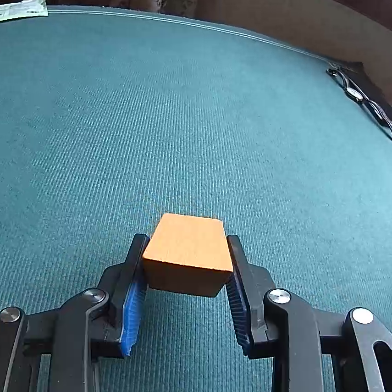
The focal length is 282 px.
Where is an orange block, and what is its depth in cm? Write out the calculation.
Location: (187, 254)
Edge pixels: (143, 249), (231, 261)
Size in the image = √((231 − 143)² + (261 − 249)²) = 89 px
Real size ≈ 3.1 cm
Distance = focal length × real size / size in the image = 282 × 3.1 / 89 = 9.8 cm
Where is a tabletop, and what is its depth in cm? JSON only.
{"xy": [92, 142], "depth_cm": 19.8}
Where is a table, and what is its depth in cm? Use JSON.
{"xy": [46, 151], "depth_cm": 18.3}
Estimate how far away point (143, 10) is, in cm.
61.6
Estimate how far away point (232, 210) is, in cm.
18.0
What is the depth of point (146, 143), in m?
0.209
